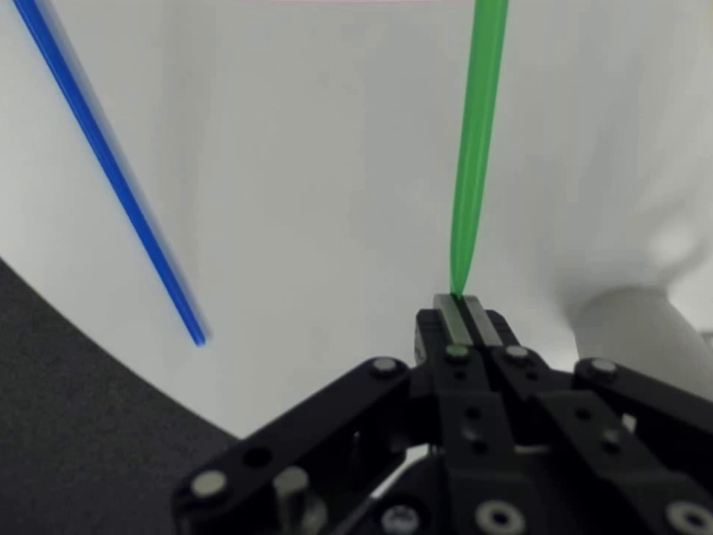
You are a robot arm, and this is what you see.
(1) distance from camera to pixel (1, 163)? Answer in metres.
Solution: The depth is 0.293m.
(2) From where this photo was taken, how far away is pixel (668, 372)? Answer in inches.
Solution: Around 10.8in.
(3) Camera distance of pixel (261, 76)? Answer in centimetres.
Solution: Pixel (261, 76) sits about 25.3cm away.
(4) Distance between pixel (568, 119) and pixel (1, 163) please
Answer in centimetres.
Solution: About 31.5cm, straight-line.
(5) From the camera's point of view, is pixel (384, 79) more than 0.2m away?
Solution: Yes.
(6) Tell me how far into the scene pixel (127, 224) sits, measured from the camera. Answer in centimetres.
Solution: Around 31.7cm.
